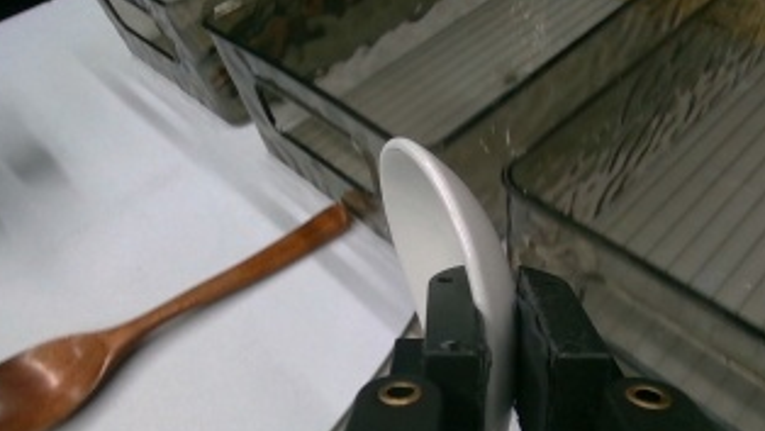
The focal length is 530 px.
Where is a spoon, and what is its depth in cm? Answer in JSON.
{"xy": [15, 400], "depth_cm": 21.3}
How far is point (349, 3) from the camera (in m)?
0.295
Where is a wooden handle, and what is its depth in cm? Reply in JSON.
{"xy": [332, 220], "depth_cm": 25.4}
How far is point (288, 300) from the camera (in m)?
0.238
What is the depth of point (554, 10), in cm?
35.1
